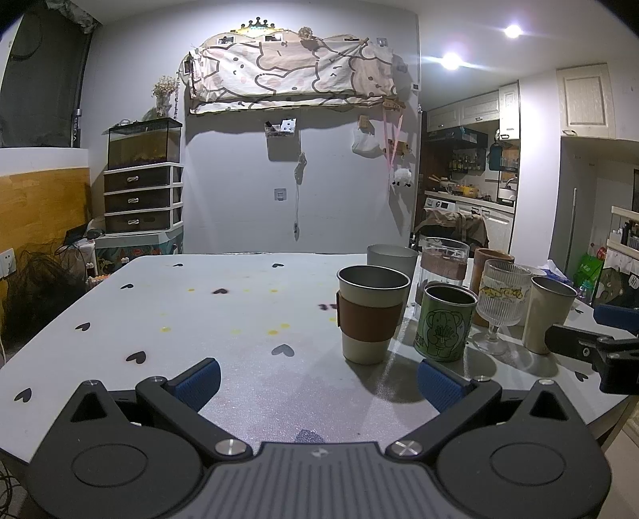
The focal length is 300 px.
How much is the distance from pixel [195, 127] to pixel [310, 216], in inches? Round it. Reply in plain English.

Pixel [195, 127] and pixel [310, 216] are 27 inches apart.

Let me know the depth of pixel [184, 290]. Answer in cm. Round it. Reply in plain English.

From the viewpoint of this photo, pixel [184, 290] is 52 centimeters away.

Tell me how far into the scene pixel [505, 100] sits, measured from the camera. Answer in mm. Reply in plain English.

Relative to the camera, pixel [505, 100] sits at a depth of 1639 millimeters.

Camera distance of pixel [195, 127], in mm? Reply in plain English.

Pixel [195, 127] is at a depth of 1110 millimeters.

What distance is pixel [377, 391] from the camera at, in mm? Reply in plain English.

From where the picture was taken, pixel [377, 391] is about 292 millimeters away.

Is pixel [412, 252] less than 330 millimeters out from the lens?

no

